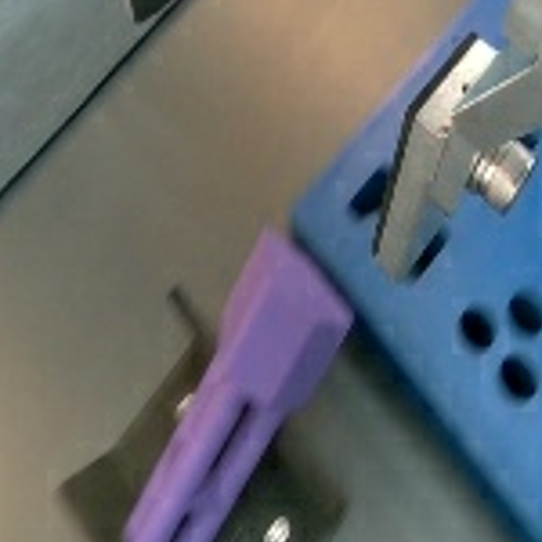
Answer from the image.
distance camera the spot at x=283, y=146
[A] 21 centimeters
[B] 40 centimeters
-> [B]
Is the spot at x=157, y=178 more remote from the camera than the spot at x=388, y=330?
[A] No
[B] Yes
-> [B]
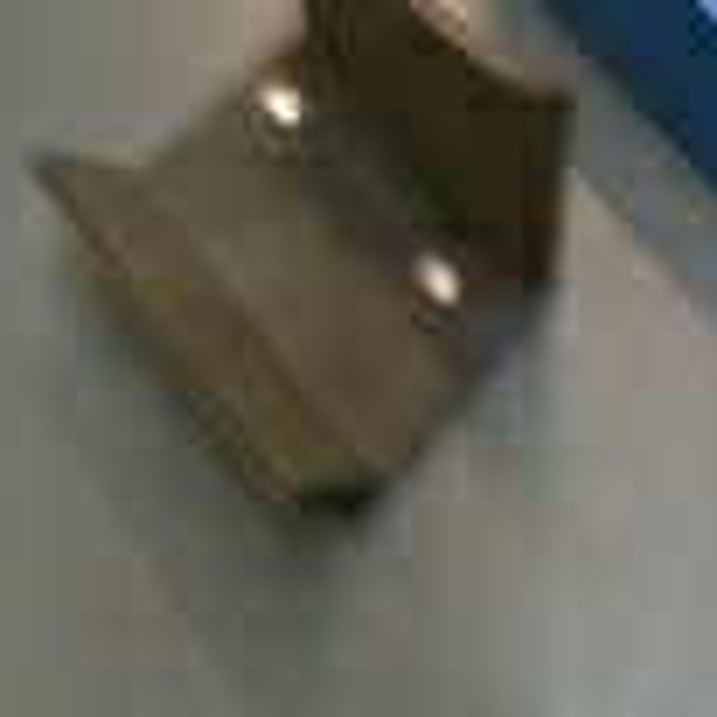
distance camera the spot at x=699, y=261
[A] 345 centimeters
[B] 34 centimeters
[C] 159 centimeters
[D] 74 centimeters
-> [B]
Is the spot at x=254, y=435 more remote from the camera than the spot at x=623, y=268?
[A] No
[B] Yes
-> [A]
